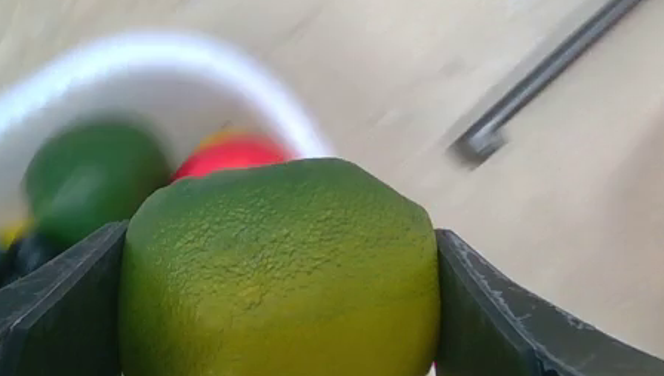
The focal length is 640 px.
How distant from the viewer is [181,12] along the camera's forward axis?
0.445m

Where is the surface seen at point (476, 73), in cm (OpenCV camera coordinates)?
(9.6, -7.7, 42.1)

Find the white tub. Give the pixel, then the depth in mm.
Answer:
(169, 62), 295 mm

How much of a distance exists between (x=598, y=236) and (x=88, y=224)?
1.000ft

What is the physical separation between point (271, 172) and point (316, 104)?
12.17 inches

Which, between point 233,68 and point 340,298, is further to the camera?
point 233,68

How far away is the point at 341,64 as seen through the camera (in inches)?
16.97

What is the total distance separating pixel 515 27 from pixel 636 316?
0.652 feet

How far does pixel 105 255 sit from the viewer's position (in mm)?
120

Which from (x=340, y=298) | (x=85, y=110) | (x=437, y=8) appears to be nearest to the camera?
(x=340, y=298)

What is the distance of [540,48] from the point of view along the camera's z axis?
41.7 centimetres

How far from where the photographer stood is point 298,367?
0.110 m

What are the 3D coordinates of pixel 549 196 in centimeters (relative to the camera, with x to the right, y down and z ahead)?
(13.9, 0.5, 41.4)

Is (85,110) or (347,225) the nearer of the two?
(347,225)

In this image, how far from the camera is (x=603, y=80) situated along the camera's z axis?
412 mm

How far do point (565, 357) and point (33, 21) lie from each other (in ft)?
1.563

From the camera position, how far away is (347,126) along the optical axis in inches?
16.90

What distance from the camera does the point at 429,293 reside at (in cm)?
12.3
